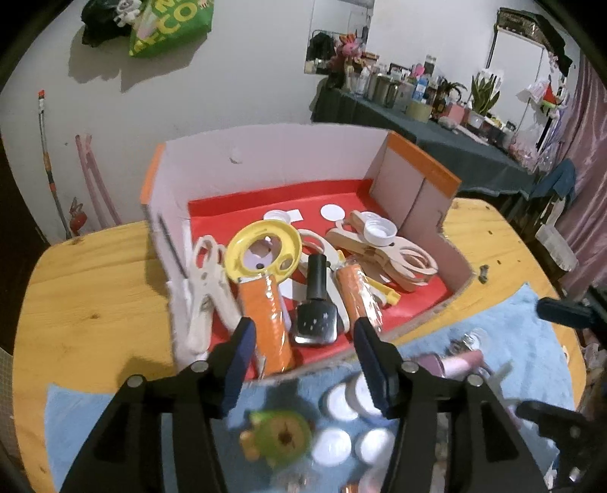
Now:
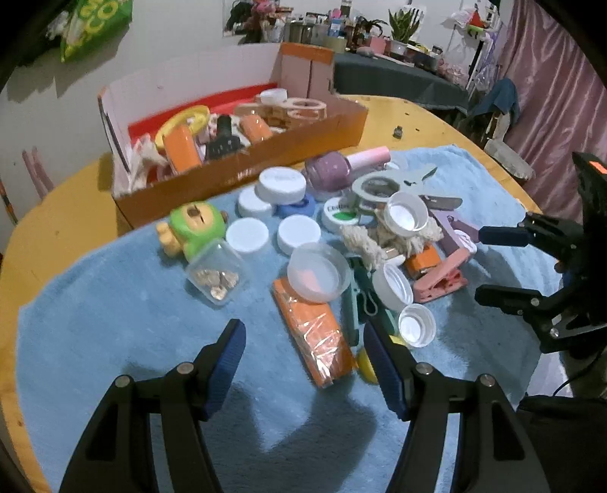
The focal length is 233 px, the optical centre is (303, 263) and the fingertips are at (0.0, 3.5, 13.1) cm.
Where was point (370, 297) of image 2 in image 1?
out of view
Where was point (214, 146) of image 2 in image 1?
[306, 319]
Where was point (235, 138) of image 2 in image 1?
[332, 307]
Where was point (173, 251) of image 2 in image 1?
[255, 459]
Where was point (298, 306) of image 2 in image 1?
out of view
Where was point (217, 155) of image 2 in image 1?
[309, 332]
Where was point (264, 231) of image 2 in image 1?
[348, 445]
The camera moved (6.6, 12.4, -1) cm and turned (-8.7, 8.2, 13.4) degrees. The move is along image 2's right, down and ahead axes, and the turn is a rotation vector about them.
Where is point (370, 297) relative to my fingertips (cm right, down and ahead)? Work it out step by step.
Same point in image 1: out of view, so can't triangulate
Estimated depth ~ 14.1 cm
Right of the camera ~ 4.2 cm
Down from the camera ~ 2.1 cm
From the fingertips = (right, down, depth) - fingertips = (4.2, 2.1, 14.1) - (0.0, 3.5, 13.1) = (4.2, -1.4, 1.0) cm
Would the fingertips close on that exact spot? maybe
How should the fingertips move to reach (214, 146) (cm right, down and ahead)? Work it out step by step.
Same point in image 1: (306, 319)
Lens distortion: too large to triangulate
Estimated depth ~ 18.6 cm
Right of the camera ~ -8.3 cm
Down from the camera ~ -10.8 cm
From the fingertips = (right, down, depth) - fingertips = (-8.3, -10.8, 18.6) - (0.0, 3.5, 13.1) = (-8.3, -14.3, 5.5) cm
Would the fingertips close on that exact spot? no
